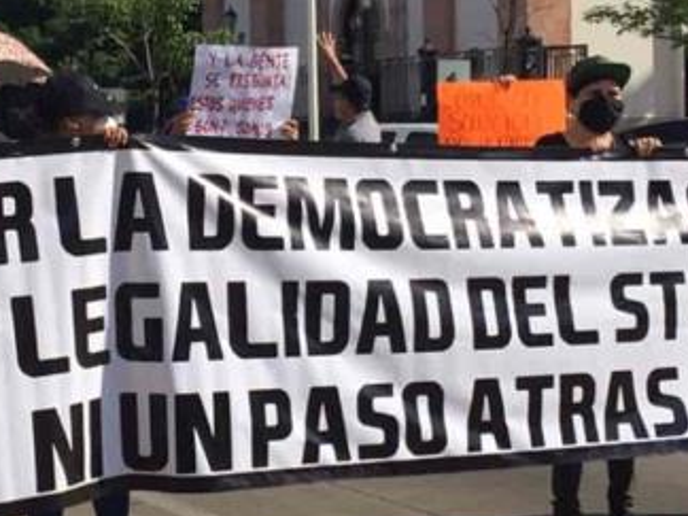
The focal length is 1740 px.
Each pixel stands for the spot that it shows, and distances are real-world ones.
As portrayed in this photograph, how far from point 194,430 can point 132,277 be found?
51 centimetres

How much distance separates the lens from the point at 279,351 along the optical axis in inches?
217

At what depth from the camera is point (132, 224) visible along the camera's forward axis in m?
5.27

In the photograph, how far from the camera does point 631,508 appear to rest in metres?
7.23

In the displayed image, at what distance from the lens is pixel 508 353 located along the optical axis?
5.95 metres

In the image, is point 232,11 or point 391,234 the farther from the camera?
point 232,11

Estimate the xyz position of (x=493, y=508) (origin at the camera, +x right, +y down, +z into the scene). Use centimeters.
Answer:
(62, 105, 742)

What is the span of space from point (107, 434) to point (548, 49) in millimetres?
31964

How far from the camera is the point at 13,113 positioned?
8084mm

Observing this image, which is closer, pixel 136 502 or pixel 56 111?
pixel 56 111

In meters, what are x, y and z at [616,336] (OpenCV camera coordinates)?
(0.94, 0.27, 6.19)

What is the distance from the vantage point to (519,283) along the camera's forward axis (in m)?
6.04

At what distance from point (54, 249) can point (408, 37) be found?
127ft

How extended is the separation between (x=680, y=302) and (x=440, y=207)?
1.02 m

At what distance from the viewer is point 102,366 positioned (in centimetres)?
519

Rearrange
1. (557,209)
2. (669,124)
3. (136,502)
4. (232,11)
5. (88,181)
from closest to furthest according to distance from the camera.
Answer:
(88,181) < (557,209) < (136,502) < (669,124) < (232,11)

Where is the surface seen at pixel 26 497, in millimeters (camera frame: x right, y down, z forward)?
(-917, 695, 4988)

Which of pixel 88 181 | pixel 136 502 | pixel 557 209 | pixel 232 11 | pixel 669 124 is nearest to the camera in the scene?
pixel 88 181

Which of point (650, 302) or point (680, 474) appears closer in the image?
point (650, 302)

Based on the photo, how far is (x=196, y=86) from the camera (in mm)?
13747

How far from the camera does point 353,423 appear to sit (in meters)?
5.62

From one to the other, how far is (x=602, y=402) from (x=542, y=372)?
10.1 inches

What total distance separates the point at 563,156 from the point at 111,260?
1.83m
